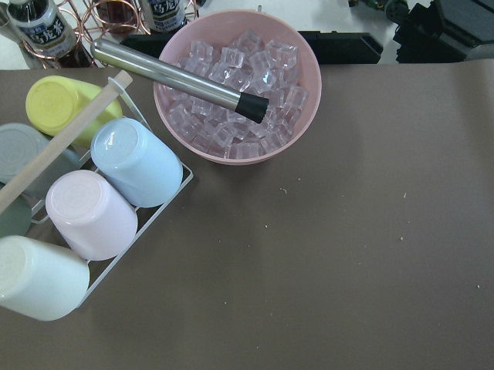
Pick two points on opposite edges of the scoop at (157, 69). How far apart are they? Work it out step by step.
True span: about 20.2 cm
Opposite edges: (91, 43), (265, 111)
Span in pixels = sqrt((265 - 91)^2 + (111 - 43)^2) = 187 px
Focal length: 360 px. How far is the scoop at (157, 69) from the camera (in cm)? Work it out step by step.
Depth = focal length * true span / span in pixels = 360 * 20.2 / 187 = 38.9 cm
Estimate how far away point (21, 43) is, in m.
0.57
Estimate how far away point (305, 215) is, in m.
0.48
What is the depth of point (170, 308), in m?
0.45
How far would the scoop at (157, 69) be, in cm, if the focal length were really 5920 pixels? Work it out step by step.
Depth = focal length * true span / span in pixels = 5920 * 20.2 / 187 = 639.5 cm
